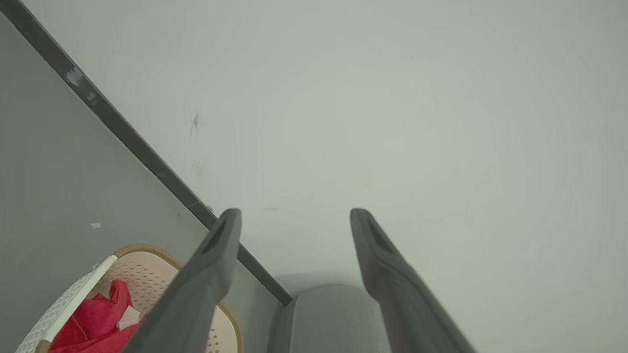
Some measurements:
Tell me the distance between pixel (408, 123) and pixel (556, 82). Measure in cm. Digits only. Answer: 23
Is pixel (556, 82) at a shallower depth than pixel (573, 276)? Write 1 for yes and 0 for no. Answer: 1
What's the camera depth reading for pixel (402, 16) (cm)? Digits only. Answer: 42
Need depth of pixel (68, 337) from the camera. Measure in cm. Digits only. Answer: 31
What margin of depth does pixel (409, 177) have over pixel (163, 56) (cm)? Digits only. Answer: 11
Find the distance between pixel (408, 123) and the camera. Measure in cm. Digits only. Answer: 52
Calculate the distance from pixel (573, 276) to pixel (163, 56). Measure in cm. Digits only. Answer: 109
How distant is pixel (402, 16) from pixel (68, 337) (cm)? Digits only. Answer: 63
